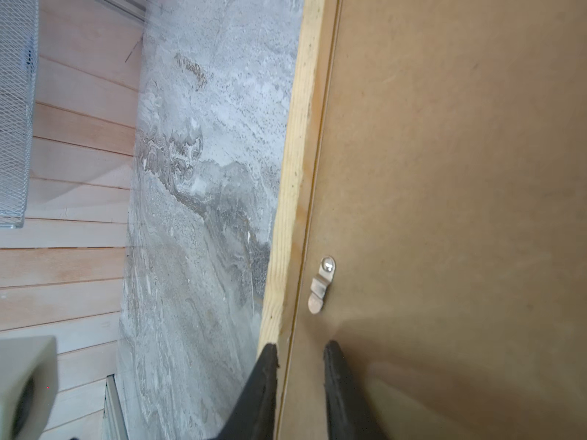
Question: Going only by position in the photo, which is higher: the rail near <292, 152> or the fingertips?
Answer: The rail near <292, 152>

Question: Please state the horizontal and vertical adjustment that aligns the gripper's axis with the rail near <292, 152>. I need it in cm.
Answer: 0.2 centimeters to the left, 6.1 centimeters up

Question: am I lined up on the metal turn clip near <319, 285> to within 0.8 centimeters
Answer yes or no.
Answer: No

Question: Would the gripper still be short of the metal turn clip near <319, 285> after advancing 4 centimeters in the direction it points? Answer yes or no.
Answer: No

